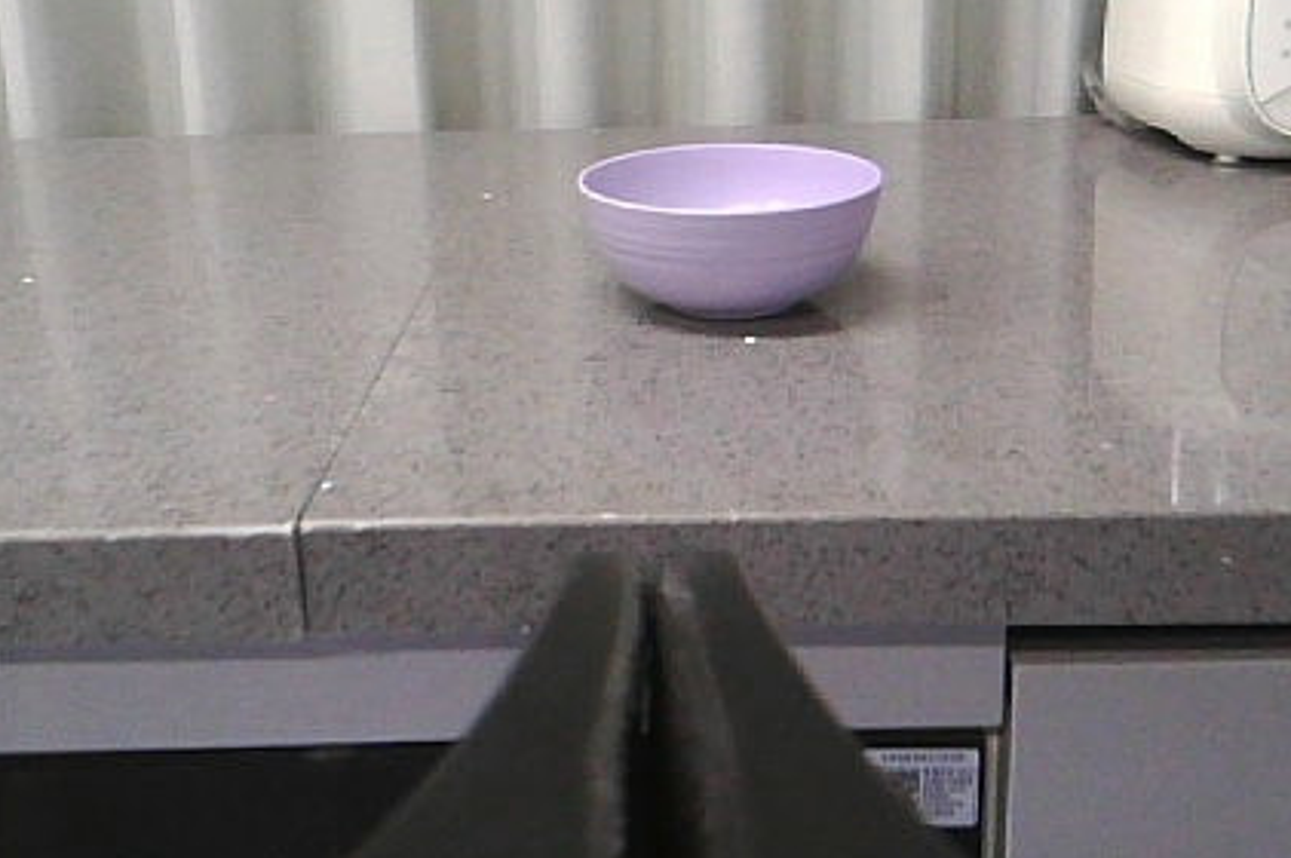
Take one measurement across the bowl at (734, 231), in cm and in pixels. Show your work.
True size ≈ 11.4 cm
Endpoints: (593, 231), (866, 231)
Size in pixels = 866 − 593 = 273 px
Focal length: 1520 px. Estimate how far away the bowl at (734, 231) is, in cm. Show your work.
Depth = focal length × true size ÷ size in pixels = 1520 × 11.4 ÷ 273 = 63.5 cm
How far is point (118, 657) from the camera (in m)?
0.502
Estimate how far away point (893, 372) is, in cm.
59.4
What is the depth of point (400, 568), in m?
0.482
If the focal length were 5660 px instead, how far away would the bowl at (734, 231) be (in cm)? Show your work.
Depth = focal length × true size ÷ size in pixels = 5660 × 11.4 ÷ 273 = 236.4 cm
